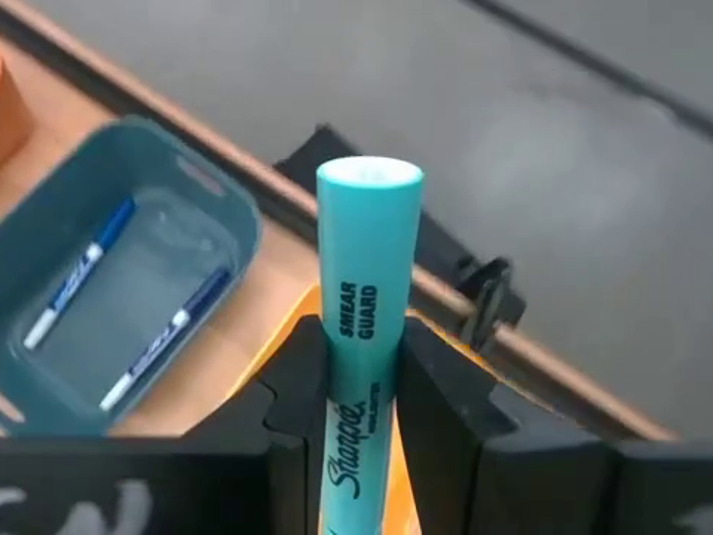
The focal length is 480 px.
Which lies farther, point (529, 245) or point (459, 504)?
point (529, 245)

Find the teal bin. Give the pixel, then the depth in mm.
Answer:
(3, 321), 324 mm

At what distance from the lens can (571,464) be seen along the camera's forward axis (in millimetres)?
46

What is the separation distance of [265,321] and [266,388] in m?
0.302

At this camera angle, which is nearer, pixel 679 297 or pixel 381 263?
pixel 381 263

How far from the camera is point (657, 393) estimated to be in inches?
48.23

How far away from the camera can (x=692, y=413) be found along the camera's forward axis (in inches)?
48.04

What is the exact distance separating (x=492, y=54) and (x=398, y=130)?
40.4 centimetres

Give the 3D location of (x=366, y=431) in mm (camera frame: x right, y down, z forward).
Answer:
(2, 34, 100)

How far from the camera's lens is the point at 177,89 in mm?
1311

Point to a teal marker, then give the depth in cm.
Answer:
(363,283), 8.6 cm

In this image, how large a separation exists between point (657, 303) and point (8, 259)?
141.4 centimetres

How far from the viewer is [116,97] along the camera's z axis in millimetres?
390

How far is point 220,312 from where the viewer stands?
0.361 m

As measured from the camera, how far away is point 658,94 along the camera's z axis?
150.0cm

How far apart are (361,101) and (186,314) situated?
1.154 m

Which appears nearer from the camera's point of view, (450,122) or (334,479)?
(334,479)

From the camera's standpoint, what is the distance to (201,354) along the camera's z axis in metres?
0.350

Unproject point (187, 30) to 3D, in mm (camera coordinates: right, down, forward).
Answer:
(-505, -711, 1375)
